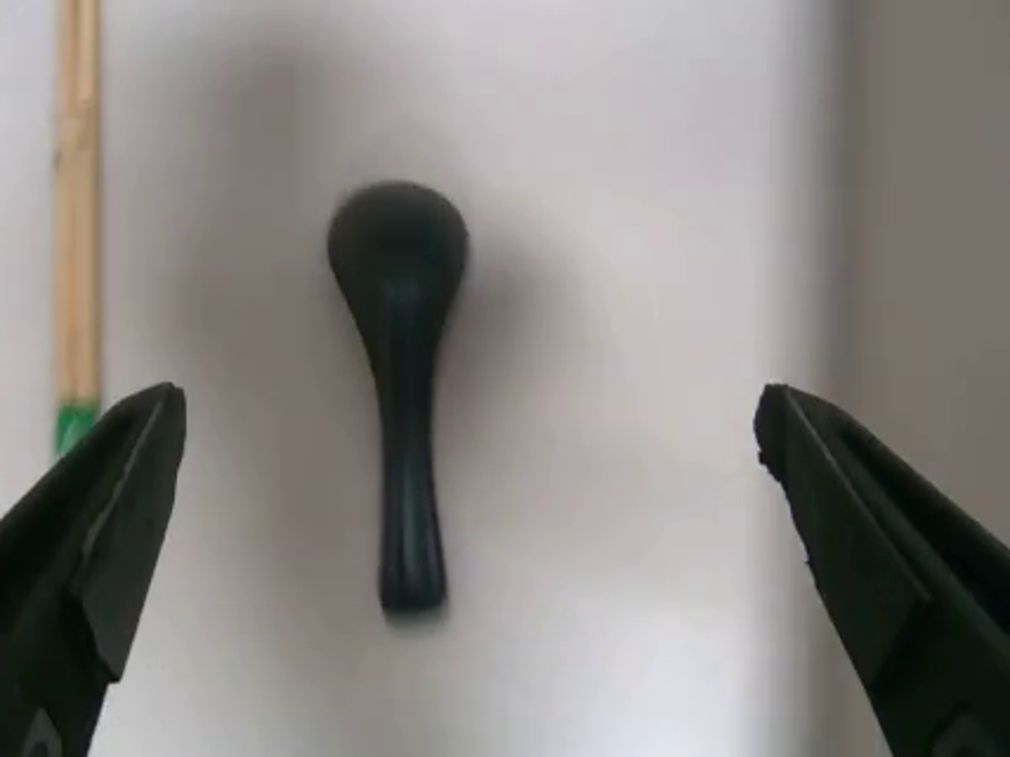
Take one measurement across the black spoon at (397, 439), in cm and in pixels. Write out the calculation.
Physical size ≈ 14.6 cm
Endpoints: (397, 182), (397, 611)
Size in pixels = 611 − 182 = 429 px
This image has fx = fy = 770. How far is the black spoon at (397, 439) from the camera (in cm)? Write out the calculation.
Distance from the camera = focal length × physical size / size in pixels = 770 × 14.6 / 429 = 26.2 cm
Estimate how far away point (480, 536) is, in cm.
26.3
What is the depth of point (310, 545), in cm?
26.0
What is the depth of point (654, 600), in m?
0.26
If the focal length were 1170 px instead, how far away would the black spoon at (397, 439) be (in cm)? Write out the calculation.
Distance from the camera = focal length × physical size / size in pixels = 1170 × 14.6 / 429 = 39.8 cm
